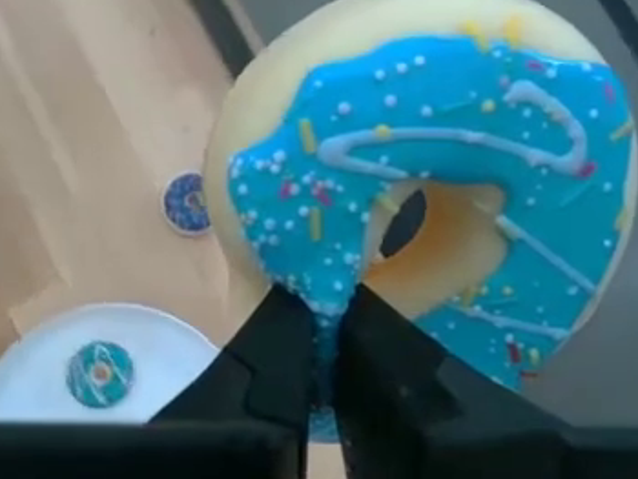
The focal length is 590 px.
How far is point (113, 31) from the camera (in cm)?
48.9
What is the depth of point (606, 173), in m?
0.089
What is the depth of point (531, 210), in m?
0.091
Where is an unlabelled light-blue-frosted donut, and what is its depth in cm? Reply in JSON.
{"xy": [436, 90], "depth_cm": 8.1}
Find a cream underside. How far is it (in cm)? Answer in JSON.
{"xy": [420, 6], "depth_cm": 8.3}
